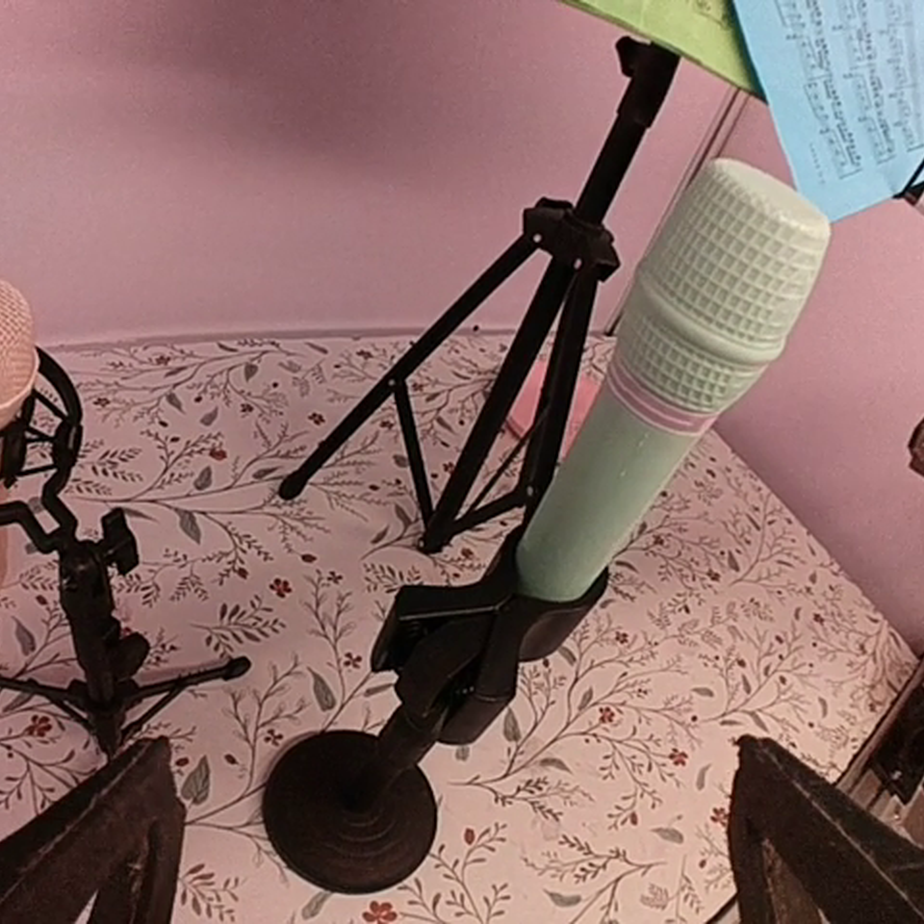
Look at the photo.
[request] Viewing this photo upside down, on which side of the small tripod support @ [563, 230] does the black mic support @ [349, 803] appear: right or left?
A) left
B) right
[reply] B
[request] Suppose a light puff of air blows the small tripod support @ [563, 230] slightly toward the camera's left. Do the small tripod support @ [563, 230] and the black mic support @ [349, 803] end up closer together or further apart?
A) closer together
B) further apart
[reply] A
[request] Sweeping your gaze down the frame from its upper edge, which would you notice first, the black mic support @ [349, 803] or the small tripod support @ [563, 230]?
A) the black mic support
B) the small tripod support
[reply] B
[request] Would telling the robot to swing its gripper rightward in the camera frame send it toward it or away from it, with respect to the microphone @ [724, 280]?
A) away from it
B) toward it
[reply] B
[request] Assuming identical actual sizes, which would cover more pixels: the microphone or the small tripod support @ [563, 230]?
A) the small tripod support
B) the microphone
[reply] B
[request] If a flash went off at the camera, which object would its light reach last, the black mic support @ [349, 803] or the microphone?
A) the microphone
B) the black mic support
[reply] B
